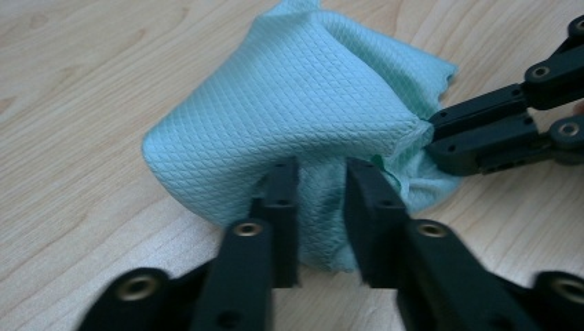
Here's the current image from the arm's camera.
Q1. For this image, is the camera closer to pixel (172,90) or not, when compared with pixel (120,197)?
A1. nope

Q2. How far apart are the teal cloth at (303,104) and pixel (126,224) in real space, point to point?
A2. 0.101 metres

